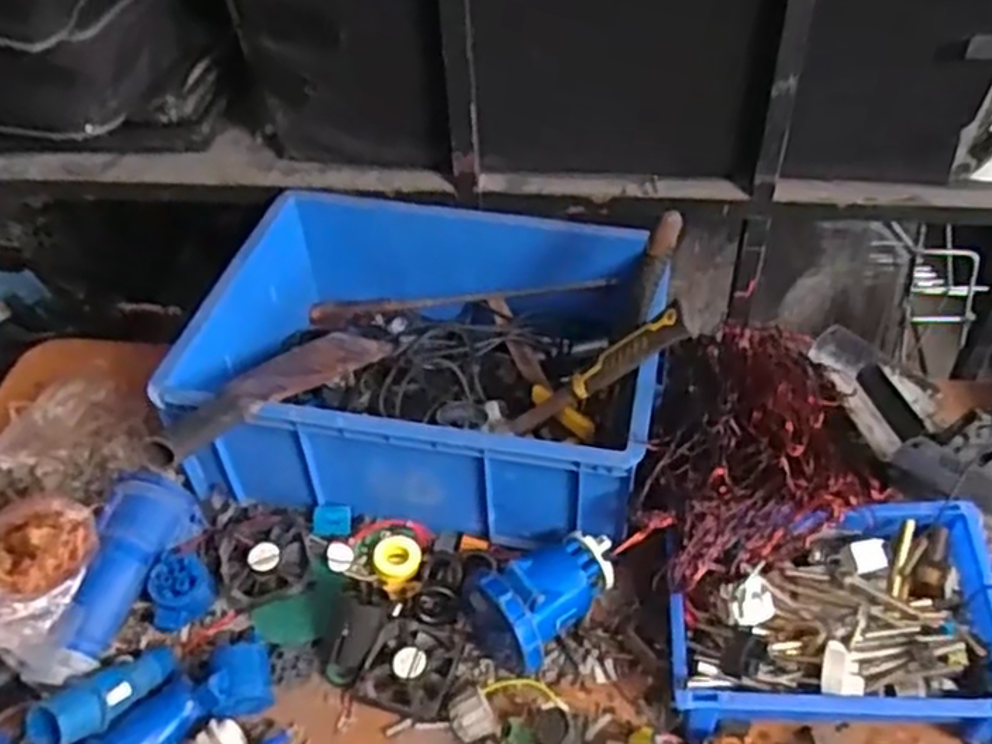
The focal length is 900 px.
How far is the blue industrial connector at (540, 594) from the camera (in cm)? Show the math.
Opposite edges: (603, 535), (494, 660)
Real size ≈ 16.0 cm
Size in the image = √((603 − 494)² + (660 − 535)²) = 166 px
Distance from the camera = focal length × real size / size in the image = 900 × 16.0 / 166 = 86.7 cm
